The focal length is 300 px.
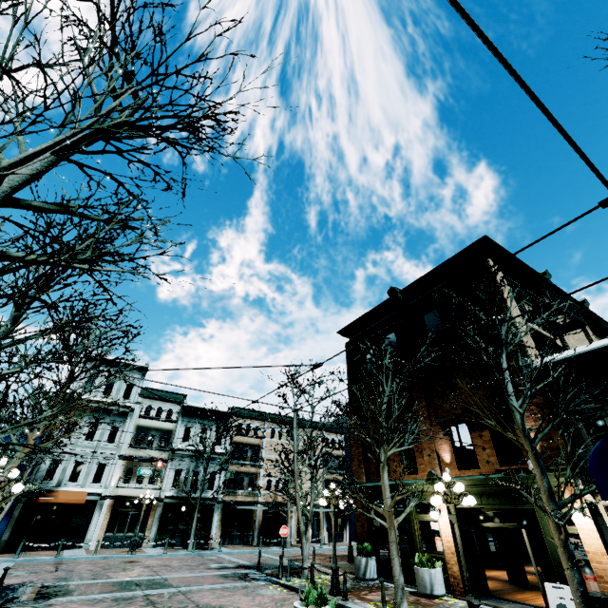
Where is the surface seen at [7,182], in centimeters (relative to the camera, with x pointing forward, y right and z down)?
(353, -344, -140)

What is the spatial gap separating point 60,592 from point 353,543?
28.3 m

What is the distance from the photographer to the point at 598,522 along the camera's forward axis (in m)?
9.28

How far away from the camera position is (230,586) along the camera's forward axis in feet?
43.2

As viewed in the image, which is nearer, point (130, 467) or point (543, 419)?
point (543, 419)

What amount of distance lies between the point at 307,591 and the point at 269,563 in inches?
531

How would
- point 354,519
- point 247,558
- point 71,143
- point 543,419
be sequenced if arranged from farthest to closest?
point 354,519
point 247,558
point 543,419
point 71,143

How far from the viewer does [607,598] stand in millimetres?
8148

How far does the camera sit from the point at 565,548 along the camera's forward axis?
7168 mm

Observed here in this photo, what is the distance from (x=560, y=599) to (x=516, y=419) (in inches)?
203

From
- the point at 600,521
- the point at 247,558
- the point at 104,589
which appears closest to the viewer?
the point at 600,521

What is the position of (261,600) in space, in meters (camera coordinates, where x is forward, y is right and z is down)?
(11.21, -1.56, 10.95)

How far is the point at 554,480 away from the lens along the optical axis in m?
10.2

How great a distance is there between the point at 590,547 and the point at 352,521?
105 ft

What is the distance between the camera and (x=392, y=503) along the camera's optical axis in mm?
11266

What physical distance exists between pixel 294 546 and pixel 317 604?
953 inches

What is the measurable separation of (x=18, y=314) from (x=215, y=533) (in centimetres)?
2780

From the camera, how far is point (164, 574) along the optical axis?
1531 centimetres

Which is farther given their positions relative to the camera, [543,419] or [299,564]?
[299,564]

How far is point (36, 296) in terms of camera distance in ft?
9.63

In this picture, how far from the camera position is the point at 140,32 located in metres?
4.99

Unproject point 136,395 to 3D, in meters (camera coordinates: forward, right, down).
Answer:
(28.59, -15.77, 8.62)

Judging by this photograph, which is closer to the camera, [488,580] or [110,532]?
[488,580]
